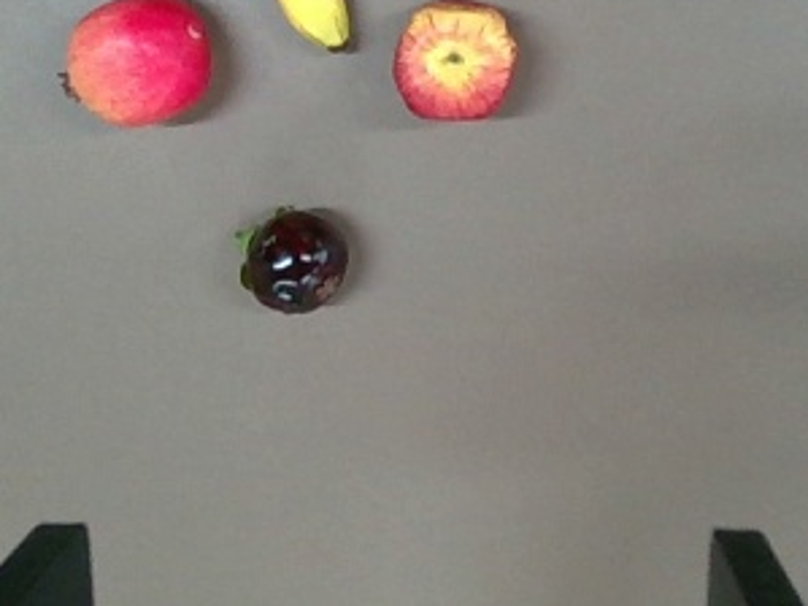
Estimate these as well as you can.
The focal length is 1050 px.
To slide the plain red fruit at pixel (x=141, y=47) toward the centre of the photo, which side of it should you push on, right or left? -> left
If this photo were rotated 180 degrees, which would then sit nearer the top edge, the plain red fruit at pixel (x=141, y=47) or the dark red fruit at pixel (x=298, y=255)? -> the dark red fruit
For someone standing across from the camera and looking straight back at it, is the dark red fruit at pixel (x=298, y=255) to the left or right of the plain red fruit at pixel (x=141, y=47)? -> left
